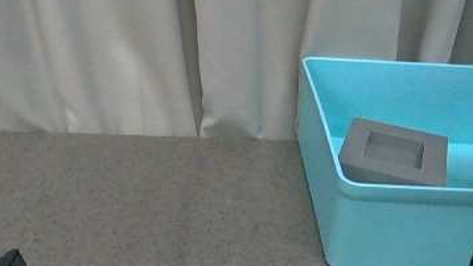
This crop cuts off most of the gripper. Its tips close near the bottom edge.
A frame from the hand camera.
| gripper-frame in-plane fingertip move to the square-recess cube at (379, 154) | 163 millimeters to the right, then 166 millimeters down. |
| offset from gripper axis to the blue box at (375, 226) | 139 millimeters to the right, then 190 millimeters down. |
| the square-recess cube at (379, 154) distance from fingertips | 416 millimeters. |
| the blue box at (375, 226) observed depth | 427 millimeters. |
